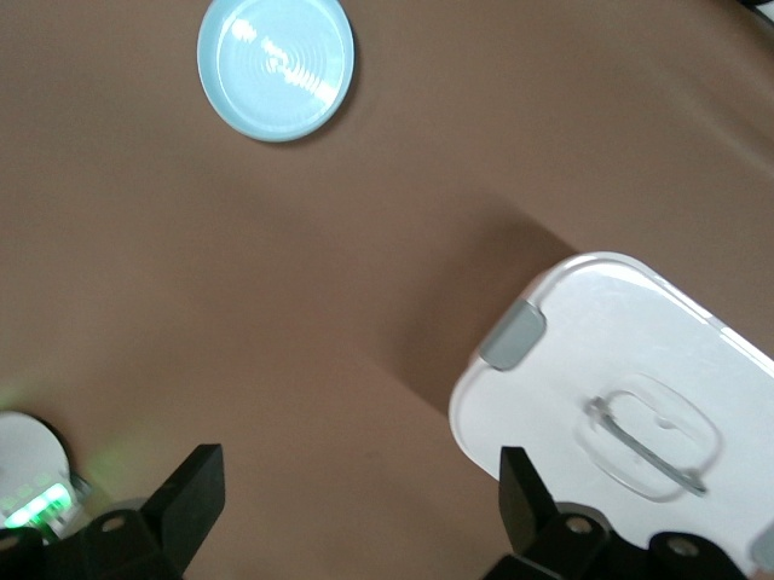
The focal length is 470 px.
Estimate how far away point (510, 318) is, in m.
0.421
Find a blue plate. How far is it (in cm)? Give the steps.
Pixel: (275, 57)
Edges: (200, 70), (352, 70)
Span in pixels = 352 − 200 = 152 px
Physical span ≈ 18.2 cm
Distance from the camera = focal length × physical span / span in pixels = 470 × 18.2 / 152 = 56.3 cm
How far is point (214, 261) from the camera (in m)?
0.599
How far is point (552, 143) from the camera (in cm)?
53.6
